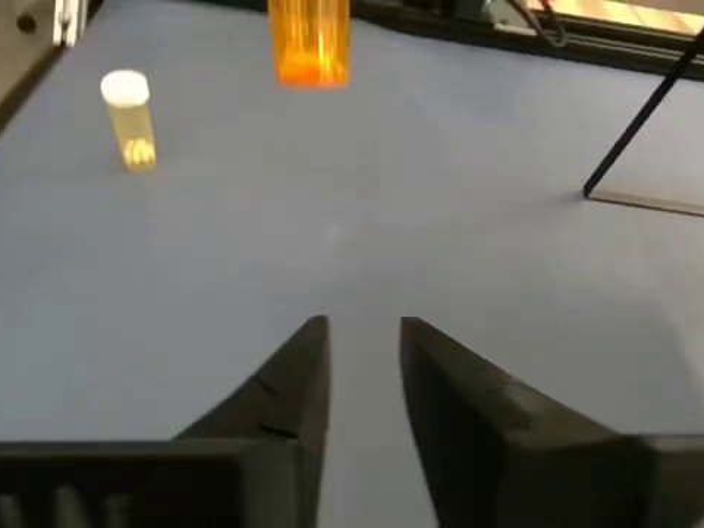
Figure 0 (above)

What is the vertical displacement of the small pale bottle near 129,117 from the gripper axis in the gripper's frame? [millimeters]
36 up
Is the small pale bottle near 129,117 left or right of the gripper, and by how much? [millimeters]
138 left
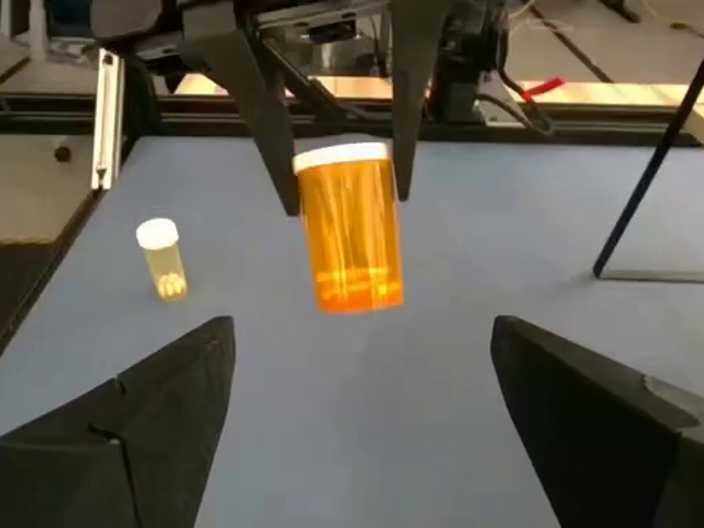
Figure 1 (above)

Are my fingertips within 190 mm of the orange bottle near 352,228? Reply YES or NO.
YES
